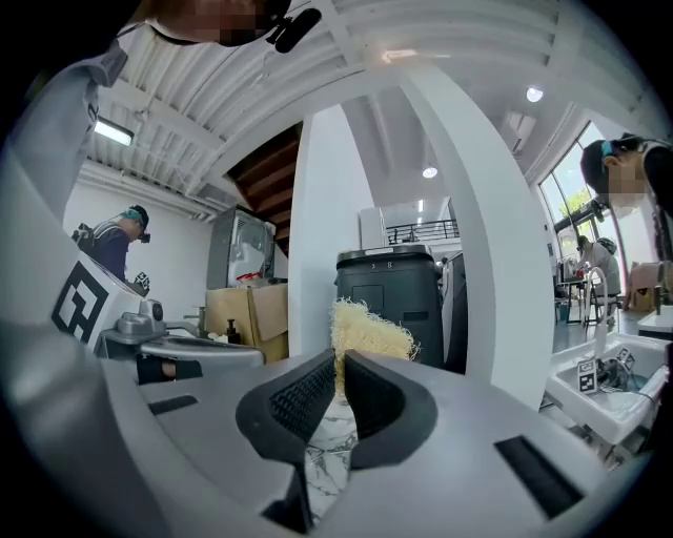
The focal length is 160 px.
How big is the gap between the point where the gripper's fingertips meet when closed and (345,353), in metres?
0.01

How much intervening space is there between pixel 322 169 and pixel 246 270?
1242 millimetres

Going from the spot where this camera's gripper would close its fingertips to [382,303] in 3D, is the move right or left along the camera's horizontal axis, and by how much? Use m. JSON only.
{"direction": "right", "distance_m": 0.213}

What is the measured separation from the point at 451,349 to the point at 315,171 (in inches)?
64.64

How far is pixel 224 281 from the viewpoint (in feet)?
4.41

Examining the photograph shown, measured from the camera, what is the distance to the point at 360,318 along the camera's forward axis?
117mm

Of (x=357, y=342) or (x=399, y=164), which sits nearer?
(x=357, y=342)

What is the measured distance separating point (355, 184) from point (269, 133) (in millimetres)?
1476

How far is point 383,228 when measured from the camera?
209.3cm

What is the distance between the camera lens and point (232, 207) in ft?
4.86

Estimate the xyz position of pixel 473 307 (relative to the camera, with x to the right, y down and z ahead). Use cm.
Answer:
(48.2, 12.7, 46.7)

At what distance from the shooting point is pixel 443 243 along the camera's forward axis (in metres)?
4.76

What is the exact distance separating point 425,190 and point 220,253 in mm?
5162

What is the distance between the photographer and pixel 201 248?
261.1 cm

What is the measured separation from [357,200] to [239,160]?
1.74 meters

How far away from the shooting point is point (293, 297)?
2.901 ft

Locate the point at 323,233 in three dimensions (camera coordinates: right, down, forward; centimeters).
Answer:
(-12.9, -29.2, 118.1)

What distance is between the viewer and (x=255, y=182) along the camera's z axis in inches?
82.42

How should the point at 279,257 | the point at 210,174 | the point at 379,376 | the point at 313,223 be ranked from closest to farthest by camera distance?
the point at 379,376
the point at 313,223
the point at 210,174
the point at 279,257

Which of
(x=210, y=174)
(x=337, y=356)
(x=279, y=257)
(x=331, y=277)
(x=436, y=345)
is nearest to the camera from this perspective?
(x=337, y=356)

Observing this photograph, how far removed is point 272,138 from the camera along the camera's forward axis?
155.2 cm

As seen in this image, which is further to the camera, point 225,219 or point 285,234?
point 285,234

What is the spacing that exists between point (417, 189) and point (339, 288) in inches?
183.55

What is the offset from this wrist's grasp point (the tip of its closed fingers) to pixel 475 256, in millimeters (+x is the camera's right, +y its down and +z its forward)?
(463, -104, 332)

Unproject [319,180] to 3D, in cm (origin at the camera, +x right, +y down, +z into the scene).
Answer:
(-17.3, -75.1, 118.2)

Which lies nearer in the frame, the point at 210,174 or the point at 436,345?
the point at 436,345

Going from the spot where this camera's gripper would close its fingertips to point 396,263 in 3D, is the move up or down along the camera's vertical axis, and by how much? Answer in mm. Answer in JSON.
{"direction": "up", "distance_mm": 98}
